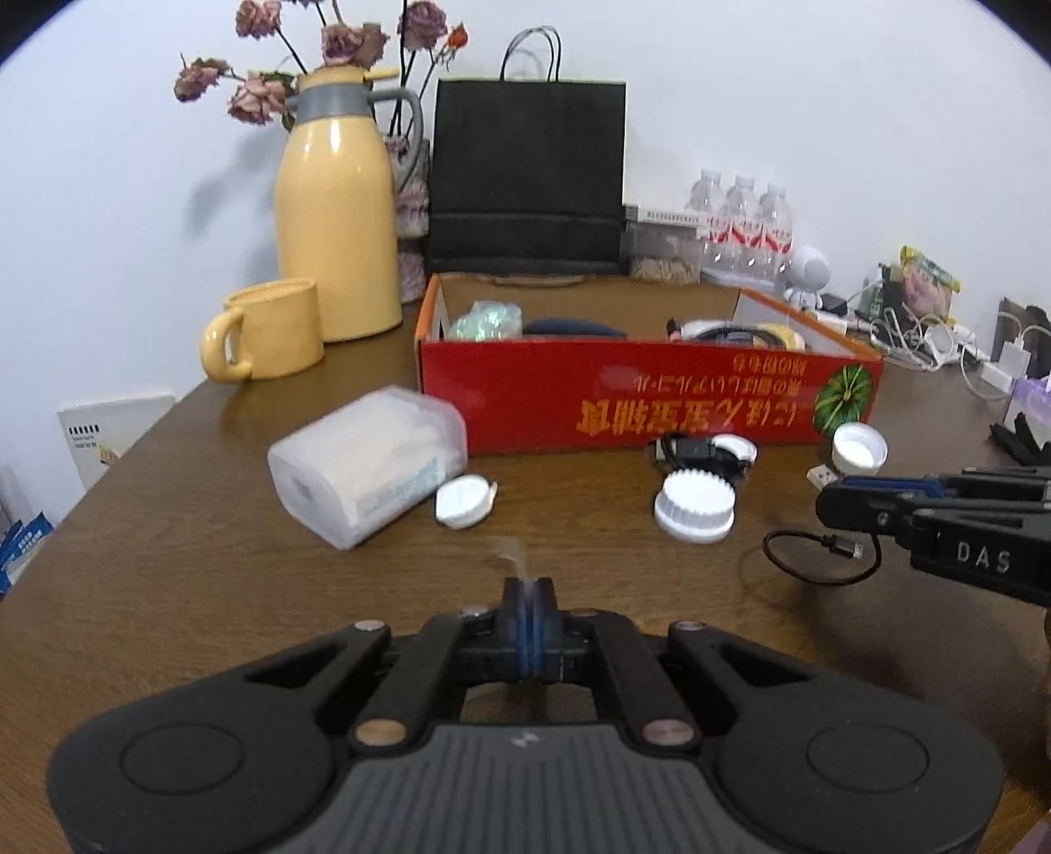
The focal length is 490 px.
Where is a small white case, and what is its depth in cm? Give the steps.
Position in the image: (464, 500)
Edge pixels: (434, 502), (493, 502)
Apparent span = 493 − 434 = 59 px
True span ≈ 2.8 cm
Distance from the camera = focal length × true span / apparent span = 490 × 2.8 / 59 = 23.3 cm
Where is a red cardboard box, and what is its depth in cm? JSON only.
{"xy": [650, 401], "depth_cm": 27.3}
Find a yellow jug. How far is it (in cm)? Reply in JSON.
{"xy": [339, 218], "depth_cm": 42.1}
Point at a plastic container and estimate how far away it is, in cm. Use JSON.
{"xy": [368, 460], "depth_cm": 20.6}
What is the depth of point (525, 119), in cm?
51.1
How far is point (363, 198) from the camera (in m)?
0.425
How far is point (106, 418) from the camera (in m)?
0.775
